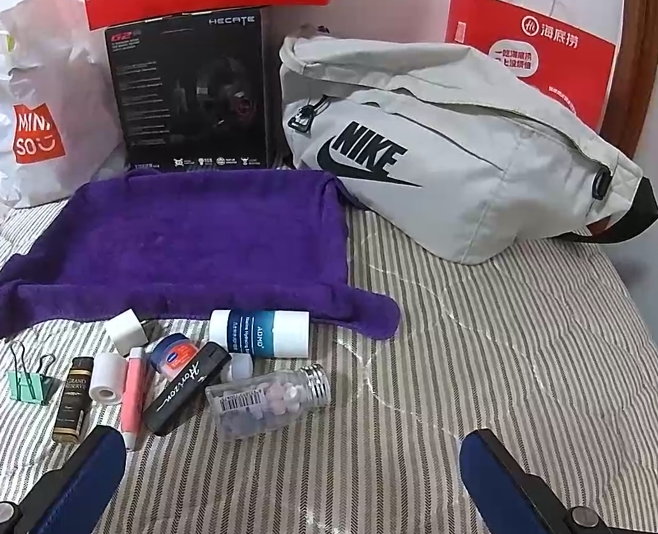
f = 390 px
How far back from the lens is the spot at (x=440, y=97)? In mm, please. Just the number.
357
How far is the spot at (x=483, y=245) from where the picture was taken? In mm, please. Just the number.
377
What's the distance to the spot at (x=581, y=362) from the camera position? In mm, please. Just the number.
304
